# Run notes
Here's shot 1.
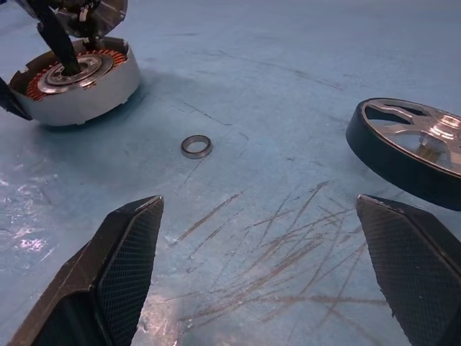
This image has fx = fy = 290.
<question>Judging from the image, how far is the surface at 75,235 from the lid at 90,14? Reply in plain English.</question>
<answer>Straight-line distance, the surface at 75,235 to the lid at 90,14: 6.4 in.</answer>
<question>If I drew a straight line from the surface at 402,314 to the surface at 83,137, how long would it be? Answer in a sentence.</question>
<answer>As the crow flies, the surface at 402,314 to the surface at 83,137 is 8.7 in.</answer>
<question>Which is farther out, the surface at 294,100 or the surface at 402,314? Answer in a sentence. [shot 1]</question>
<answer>Between the surface at 294,100 and the surface at 402,314, the one lying at greater depth is the surface at 294,100.</answer>
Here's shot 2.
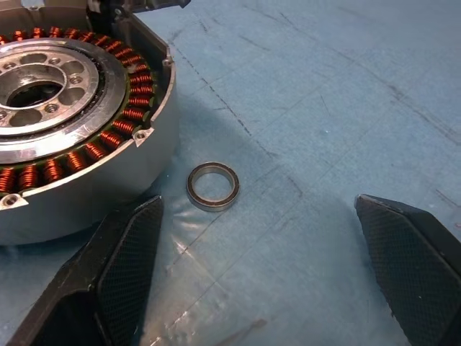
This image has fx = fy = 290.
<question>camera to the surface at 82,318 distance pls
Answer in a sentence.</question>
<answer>In this image, the depth of the surface at 82,318 is roughly 2.2 in.</answer>
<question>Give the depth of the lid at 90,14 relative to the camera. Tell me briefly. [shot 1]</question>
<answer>The lid at 90,14 sits 8.3 in from the camera.</answer>
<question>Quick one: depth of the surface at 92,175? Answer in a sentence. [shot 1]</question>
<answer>In camera coordinates, the surface at 92,175 has a depth of 7.3 in.</answer>
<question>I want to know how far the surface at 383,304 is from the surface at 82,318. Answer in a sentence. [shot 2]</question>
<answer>Between the surface at 383,304 and the surface at 82,318, the distance is 3.5 in.</answer>
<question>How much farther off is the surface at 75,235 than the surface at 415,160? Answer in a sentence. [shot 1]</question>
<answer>The surface at 75,235 sits deeper in the scene than the surface at 415,160, by 1.4 in.</answer>
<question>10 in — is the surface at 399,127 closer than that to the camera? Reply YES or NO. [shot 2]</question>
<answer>YES</answer>
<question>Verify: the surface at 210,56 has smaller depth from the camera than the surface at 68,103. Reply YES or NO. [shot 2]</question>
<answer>NO</answer>
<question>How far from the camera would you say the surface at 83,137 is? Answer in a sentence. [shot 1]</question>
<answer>From where the picture was taken, the surface at 83,137 is about 8.5 in away.</answer>
